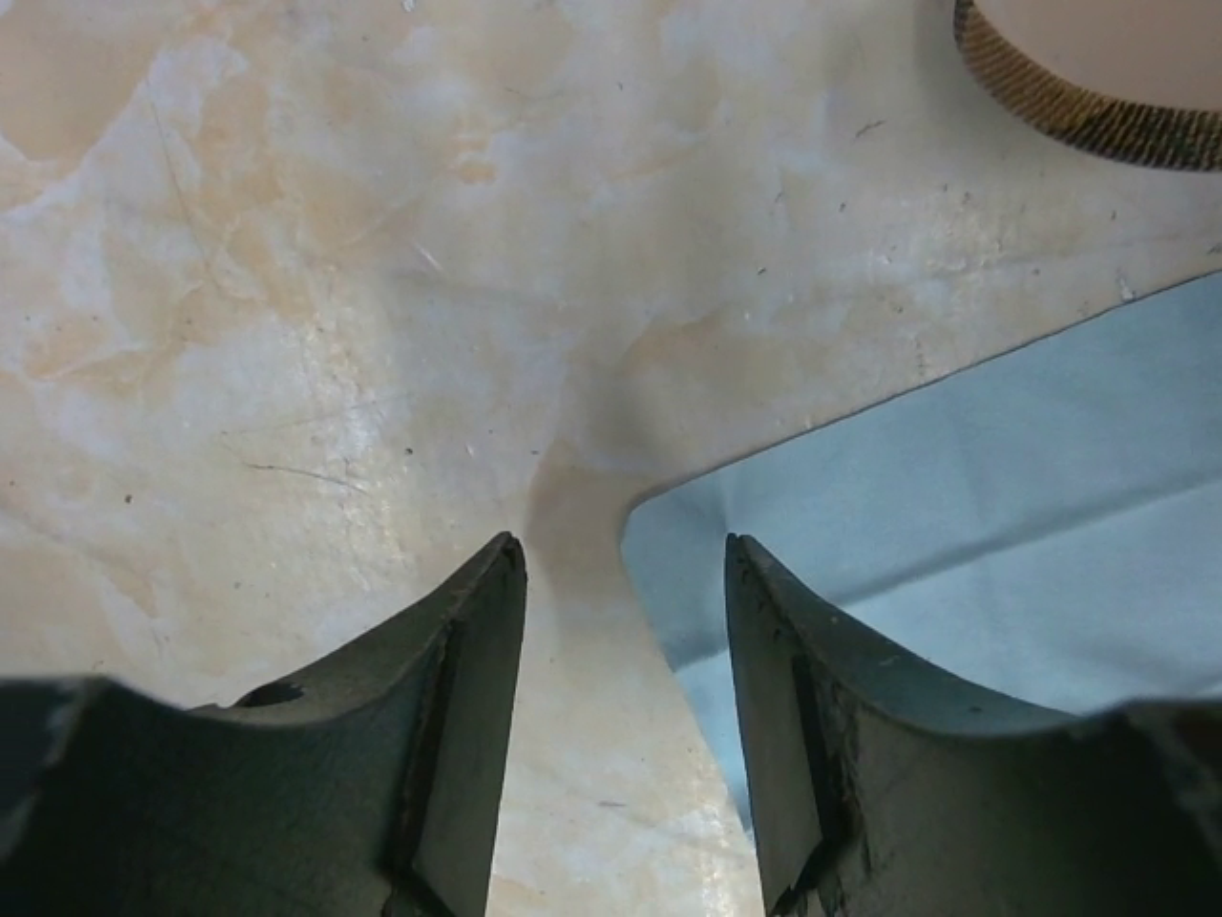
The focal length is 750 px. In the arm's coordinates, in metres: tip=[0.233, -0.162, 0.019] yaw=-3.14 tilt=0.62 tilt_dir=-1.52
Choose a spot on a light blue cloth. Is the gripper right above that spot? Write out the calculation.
Light blue cloth: pixel (1016, 516)
Spot straight below the gripper: (627, 540)
Error right in the image ≈ 0.081 m
Error up in the image ≈ 0.005 m
Image right, in the arm's axes = (cos(yaw), sin(yaw)) = (cos(-3.14), sin(-3.14)) = (-1.000, -0.002)
Image up, in the arm's axes = (-sin(yaw), cos(yaw)) = (0.002, -1.000)
Move = error right × image right + error up × image up = 0.081 × (-1.000, -0.002) + 0.005 × (0.002, -1.000) = (-0.081, -0.005) m
Goal = tip + move = (0.233, -0.162) + (-0.081, -0.005) = (0.152, -0.167) m
Length of the move = √((-0.081)² + (-0.005)²) = 0.081 m
Lined up (within 0.02 m)? 0.081 ≥ 0.02, so no
